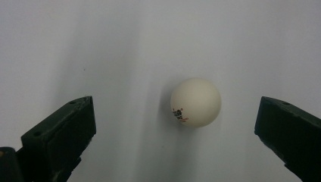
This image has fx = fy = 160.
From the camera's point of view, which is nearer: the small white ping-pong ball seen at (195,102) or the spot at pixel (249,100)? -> The small white ping-pong ball seen at (195,102).
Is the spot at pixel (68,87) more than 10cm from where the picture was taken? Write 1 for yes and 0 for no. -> 1
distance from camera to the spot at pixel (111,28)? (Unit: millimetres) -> 170mm.
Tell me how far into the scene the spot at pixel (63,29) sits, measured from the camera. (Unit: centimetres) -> 17.2cm.
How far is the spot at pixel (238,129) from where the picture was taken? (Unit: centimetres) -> 15.3cm.
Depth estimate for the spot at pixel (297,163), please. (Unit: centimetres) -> 6.6cm.
